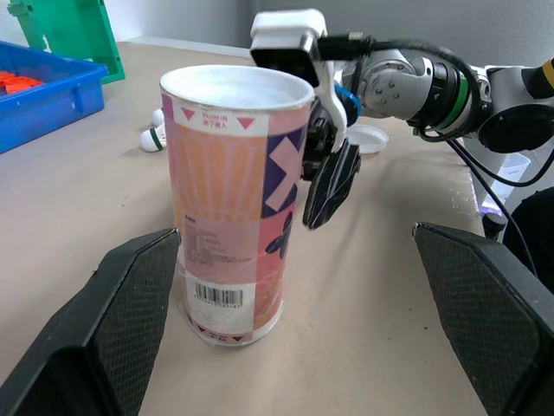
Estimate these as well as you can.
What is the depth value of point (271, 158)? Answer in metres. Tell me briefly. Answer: Estimated at 0.140 m.
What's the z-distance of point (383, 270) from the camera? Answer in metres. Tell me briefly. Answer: Approximately 0.258 m.
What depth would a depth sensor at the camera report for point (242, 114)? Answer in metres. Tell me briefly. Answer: Close to 0.126 m.
